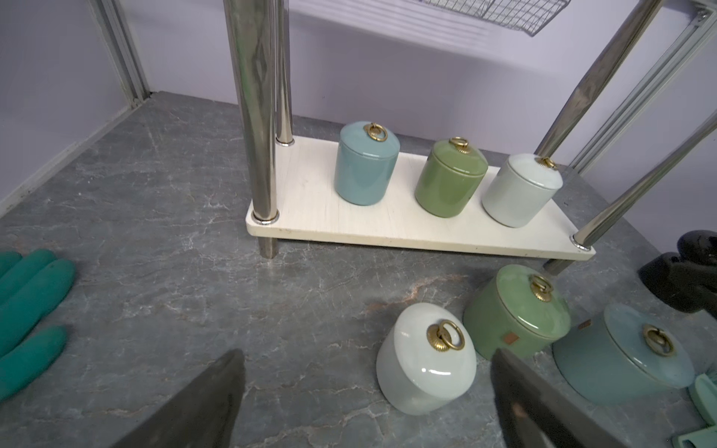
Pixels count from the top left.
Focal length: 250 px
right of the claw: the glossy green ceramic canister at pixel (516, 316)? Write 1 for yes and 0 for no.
1
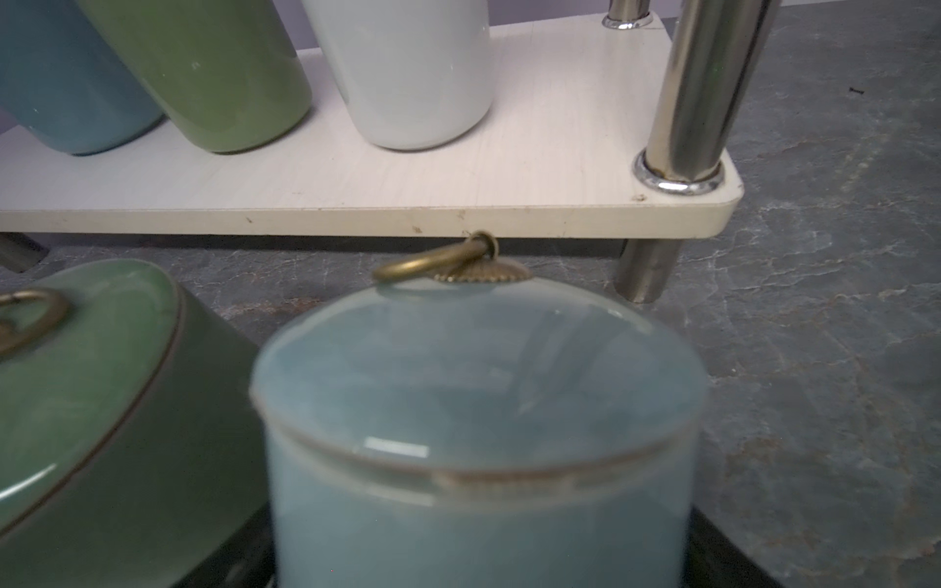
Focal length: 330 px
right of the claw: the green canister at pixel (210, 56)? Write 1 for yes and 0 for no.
0
